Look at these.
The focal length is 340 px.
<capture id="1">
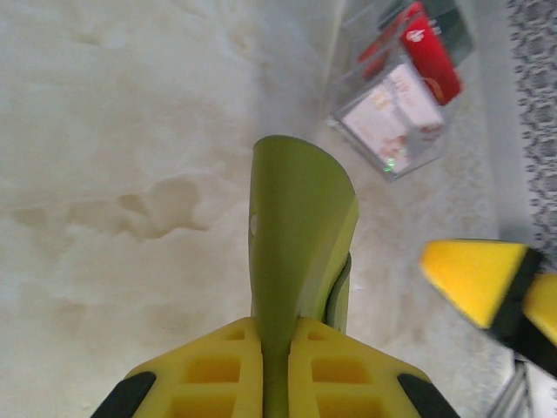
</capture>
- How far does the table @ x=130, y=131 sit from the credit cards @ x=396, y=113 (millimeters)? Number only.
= 191
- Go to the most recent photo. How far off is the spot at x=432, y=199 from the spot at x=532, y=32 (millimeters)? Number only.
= 456
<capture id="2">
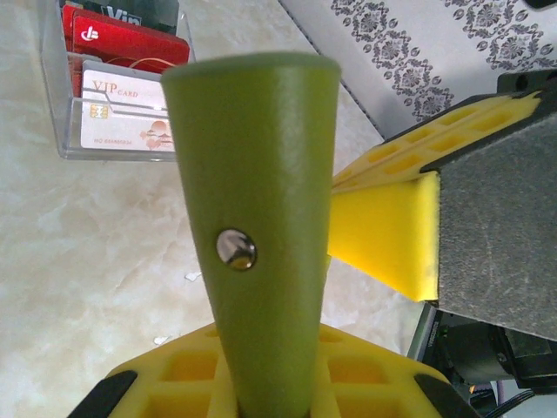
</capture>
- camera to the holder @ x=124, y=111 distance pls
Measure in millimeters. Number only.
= 252
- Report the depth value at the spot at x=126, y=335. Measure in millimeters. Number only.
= 218
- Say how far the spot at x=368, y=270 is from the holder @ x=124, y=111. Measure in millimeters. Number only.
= 228
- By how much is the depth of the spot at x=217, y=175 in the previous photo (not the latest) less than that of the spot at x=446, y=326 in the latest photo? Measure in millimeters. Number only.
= 229
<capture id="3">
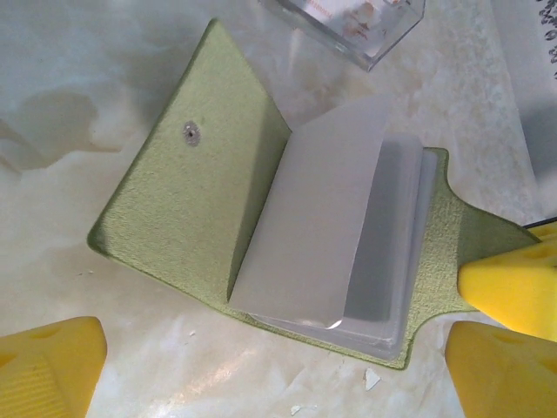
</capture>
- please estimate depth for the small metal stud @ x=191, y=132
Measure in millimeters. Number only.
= 128
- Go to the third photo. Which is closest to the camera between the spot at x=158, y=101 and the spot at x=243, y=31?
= spot at x=158, y=101
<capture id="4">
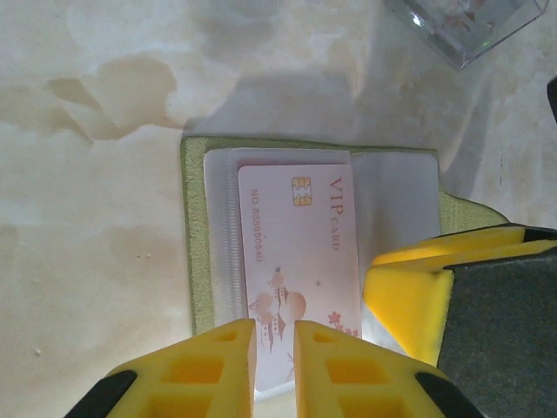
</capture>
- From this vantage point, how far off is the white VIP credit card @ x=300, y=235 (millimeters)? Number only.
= 141
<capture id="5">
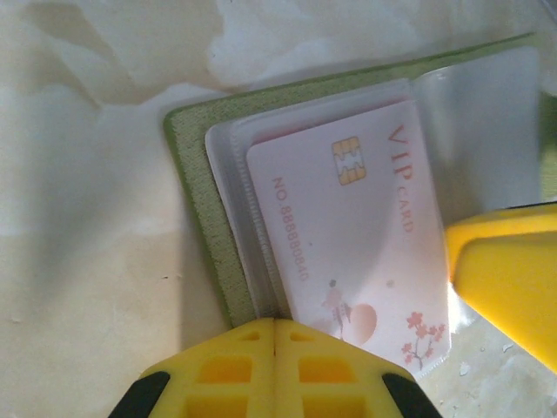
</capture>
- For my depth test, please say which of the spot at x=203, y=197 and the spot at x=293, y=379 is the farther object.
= spot at x=203, y=197
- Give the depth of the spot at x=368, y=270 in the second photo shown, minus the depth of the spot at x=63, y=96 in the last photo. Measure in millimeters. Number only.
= 25
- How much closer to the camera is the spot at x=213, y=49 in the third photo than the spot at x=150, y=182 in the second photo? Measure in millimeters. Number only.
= 141
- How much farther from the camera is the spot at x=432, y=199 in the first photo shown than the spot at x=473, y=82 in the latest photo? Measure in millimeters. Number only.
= 242
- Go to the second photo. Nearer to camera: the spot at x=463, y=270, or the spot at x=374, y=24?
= spot at x=463, y=270
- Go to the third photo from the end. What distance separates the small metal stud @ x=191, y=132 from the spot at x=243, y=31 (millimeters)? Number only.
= 93
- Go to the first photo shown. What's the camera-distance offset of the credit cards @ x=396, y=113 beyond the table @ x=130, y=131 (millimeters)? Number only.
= 105
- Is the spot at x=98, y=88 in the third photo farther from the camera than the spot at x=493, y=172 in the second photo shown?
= Yes
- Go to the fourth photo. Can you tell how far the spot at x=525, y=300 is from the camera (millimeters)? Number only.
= 95
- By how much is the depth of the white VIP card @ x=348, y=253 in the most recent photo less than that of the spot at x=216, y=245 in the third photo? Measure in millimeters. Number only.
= 45
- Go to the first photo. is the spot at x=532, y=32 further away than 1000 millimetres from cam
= No
